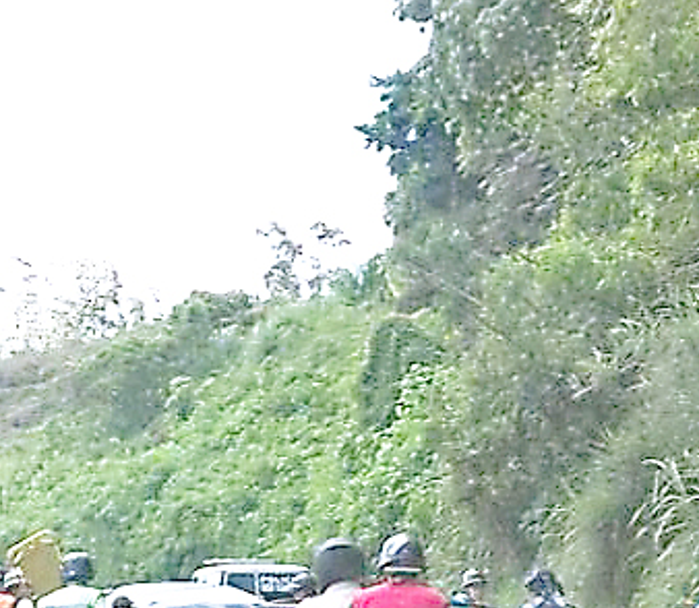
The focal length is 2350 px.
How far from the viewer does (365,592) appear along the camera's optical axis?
37.7 ft

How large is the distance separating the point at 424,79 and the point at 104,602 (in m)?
17.1

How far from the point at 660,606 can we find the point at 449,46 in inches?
460

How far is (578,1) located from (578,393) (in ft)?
16.2

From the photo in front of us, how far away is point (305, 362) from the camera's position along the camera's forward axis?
52.9 meters

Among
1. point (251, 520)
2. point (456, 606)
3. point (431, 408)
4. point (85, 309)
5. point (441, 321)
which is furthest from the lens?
point (85, 309)

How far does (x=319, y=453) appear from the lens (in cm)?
4565

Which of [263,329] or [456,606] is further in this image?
[263,329]

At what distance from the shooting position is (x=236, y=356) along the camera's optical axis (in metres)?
59.2

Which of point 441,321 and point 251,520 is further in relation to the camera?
point 251,520

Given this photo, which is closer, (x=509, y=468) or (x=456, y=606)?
(x=456, y=606)

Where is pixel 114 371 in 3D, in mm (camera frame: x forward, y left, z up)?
(63343, 6293, -1805)

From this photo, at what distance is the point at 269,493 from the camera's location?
45.8 metres

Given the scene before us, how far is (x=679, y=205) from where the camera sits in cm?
2376

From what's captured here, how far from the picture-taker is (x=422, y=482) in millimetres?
34222

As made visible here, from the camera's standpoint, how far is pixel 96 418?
63522mm

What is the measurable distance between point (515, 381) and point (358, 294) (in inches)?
1163

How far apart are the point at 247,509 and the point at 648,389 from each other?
23.0m

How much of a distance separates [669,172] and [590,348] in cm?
360

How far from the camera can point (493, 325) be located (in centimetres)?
2784

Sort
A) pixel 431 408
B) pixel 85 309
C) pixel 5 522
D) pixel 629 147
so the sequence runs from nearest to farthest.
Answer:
pixel 629 147 → pixel 431 408 → pixel 5 522 → pixel 85 309

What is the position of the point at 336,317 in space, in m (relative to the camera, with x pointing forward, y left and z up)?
(54.91, 0.31, -0.31)

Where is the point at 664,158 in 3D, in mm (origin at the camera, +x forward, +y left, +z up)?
(23169, -3109, 1438)
